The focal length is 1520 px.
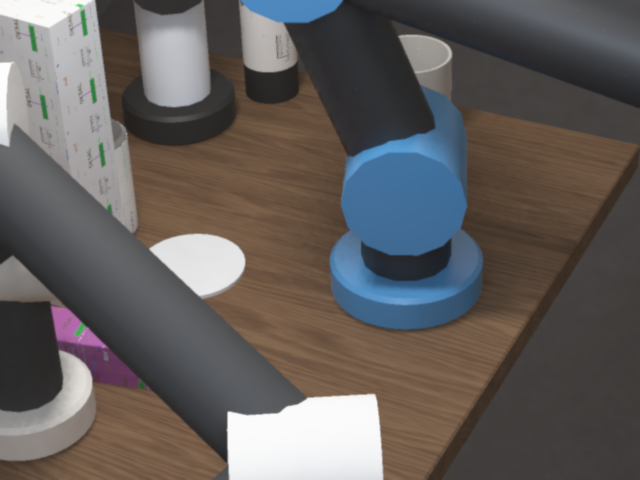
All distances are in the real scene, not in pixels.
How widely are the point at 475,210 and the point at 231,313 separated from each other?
27.9cm

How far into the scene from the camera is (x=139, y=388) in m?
1.284

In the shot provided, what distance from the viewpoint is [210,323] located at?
3.102 feet

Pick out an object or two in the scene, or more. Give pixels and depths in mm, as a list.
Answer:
- coaster [203, 262]: 1426 mm

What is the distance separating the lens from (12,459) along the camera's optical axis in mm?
1211

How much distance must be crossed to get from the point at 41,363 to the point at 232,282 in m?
0.251

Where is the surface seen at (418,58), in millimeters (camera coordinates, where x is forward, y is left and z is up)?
(1609, -104, 192)

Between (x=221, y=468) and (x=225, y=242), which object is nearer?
(x=221, y=468)

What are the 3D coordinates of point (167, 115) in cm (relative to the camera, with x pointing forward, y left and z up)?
(159.3, 16.0, 13.1)

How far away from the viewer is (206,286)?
1395 millimetres

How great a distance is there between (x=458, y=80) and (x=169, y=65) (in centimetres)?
159.6

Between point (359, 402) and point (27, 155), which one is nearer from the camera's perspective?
point (359, 402)

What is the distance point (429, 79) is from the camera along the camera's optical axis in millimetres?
1537

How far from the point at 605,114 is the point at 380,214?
5.850 feet

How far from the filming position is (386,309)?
1.323m

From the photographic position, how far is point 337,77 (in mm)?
1228

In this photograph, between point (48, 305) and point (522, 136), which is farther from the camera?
point (522, 136)

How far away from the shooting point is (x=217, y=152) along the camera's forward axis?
1.596m
